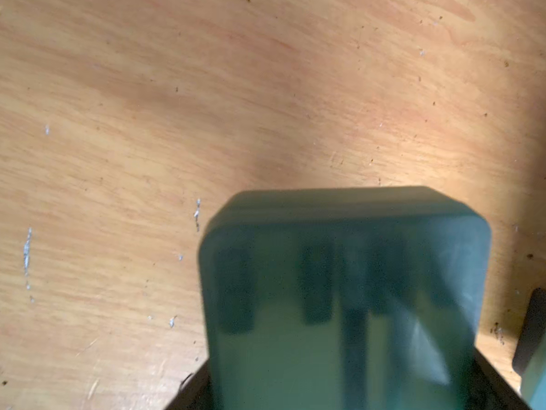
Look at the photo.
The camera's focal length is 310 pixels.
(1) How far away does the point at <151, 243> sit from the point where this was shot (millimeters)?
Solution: 200 millimeters
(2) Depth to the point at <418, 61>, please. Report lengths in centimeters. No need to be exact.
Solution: 20 centimeters
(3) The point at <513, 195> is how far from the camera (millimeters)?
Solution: 213 millimeters
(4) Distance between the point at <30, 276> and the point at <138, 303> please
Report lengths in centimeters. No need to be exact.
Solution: 5 centimeters
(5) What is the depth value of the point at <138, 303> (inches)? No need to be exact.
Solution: 8 inches
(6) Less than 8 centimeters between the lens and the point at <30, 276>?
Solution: No
